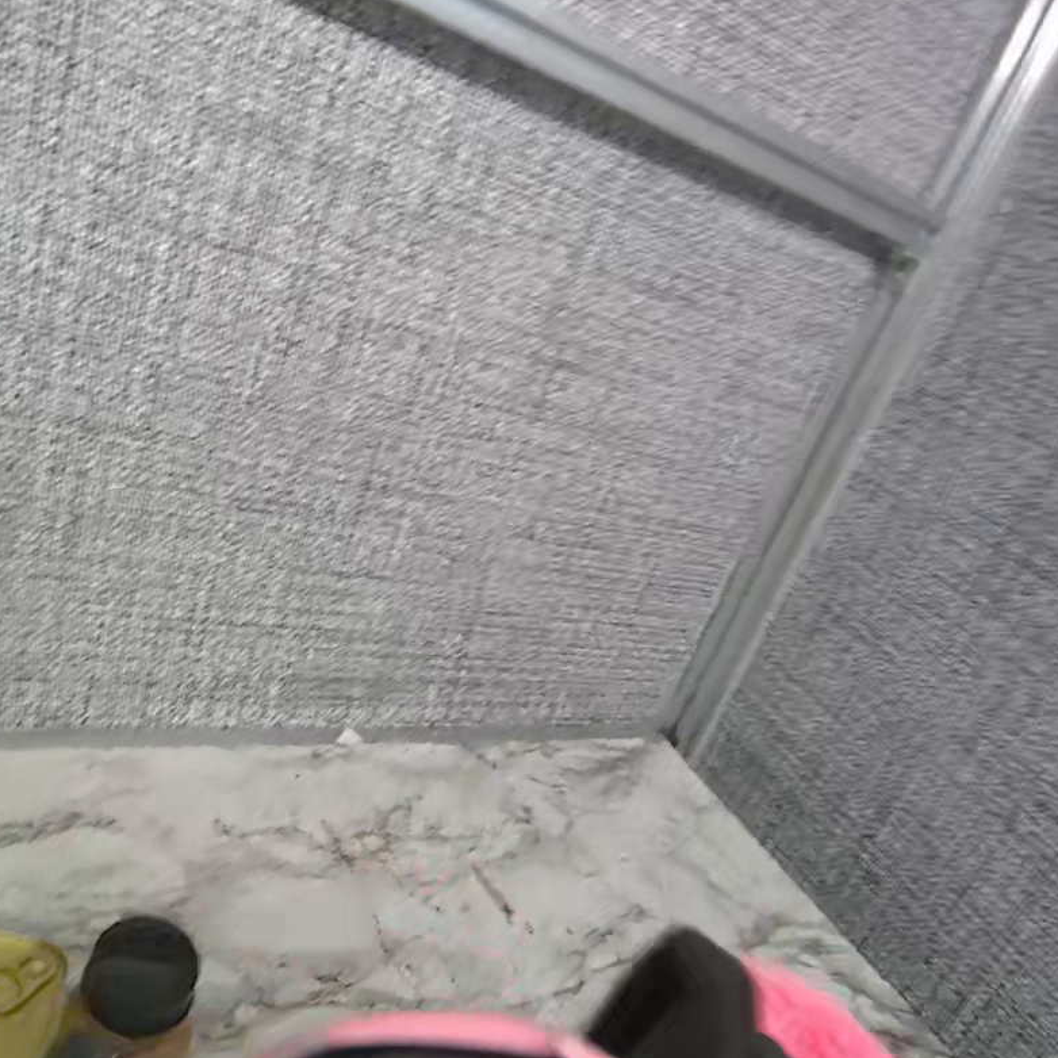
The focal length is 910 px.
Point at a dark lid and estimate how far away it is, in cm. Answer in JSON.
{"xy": [142, 970], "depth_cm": 34.4}
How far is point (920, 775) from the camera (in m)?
0.72
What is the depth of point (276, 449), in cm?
60.9
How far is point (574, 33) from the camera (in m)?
0.53
